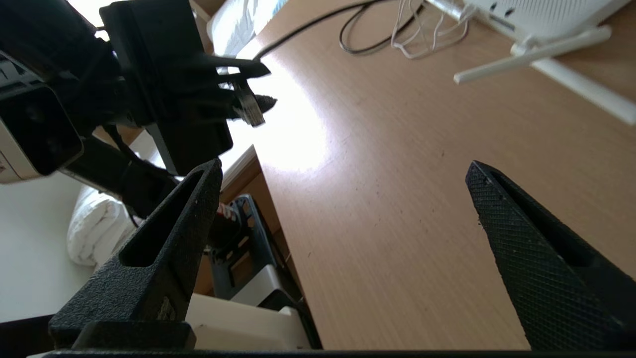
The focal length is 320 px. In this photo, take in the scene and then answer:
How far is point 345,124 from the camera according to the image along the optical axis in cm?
58.4

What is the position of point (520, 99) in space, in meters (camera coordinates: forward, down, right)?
(0.385, -0.097, 0.245)

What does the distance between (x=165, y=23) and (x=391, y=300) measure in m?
0.34

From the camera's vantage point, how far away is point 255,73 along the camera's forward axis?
184mm

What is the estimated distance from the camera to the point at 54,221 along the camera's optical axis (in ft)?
6.30

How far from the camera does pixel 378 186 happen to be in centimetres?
46.7

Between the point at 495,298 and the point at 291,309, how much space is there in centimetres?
29.6

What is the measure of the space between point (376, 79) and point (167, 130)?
0.45 metres

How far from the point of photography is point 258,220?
0.65 meters

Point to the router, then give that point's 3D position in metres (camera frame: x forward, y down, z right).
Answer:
(542,14), at (0.380, -0.198, 0.268)

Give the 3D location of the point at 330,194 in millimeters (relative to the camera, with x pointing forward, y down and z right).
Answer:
(523, 23, 20)

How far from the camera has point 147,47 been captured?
0.19 metres

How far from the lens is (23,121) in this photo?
0.17m

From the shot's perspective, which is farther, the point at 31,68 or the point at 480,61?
the point at 480,61

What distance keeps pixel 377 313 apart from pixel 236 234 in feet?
1.18

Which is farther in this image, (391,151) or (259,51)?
(259,51)

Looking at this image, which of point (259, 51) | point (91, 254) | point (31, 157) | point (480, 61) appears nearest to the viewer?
point (31, 157)

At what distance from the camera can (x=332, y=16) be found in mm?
812
